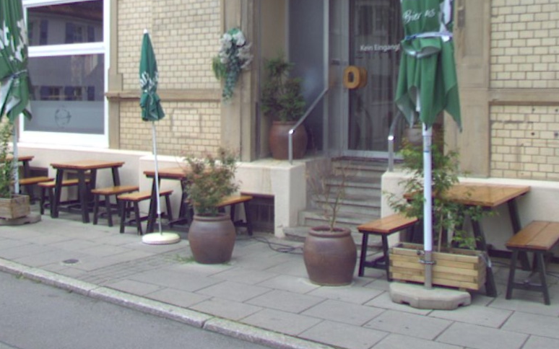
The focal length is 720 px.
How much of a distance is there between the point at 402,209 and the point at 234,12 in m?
3.03

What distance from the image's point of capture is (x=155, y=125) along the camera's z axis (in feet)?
32.8

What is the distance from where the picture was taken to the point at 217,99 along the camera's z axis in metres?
8.87

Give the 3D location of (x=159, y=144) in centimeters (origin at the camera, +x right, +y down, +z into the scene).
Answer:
(-162, -38, 951)

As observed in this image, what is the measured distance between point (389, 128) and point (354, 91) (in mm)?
653

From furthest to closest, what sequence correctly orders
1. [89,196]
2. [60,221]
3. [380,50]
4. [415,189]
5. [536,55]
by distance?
[89,196] → [60,221] → [380,50] → [415,189] → [536,55]

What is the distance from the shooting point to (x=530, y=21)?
7.04m

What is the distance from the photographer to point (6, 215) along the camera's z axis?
360 inches

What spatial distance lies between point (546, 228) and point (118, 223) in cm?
518

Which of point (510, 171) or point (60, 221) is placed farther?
point (60, 221)

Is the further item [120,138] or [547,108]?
[120,138]

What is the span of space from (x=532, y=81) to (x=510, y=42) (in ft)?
1.35

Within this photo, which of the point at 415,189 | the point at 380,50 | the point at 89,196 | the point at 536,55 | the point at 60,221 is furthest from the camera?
the point at 89,196

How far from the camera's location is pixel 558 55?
699cm

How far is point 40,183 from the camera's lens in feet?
34.5

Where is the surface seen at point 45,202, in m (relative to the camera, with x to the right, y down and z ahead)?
(-3.36, 0.41, 10.07)

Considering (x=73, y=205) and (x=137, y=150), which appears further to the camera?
(x=73, y=205)

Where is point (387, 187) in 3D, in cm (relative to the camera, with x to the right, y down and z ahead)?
(109, 12, 773)

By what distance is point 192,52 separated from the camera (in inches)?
358

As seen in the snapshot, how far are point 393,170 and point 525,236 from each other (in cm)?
138

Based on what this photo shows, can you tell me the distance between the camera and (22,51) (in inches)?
361

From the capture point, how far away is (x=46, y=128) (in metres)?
11.4

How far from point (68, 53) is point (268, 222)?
4.42 metres
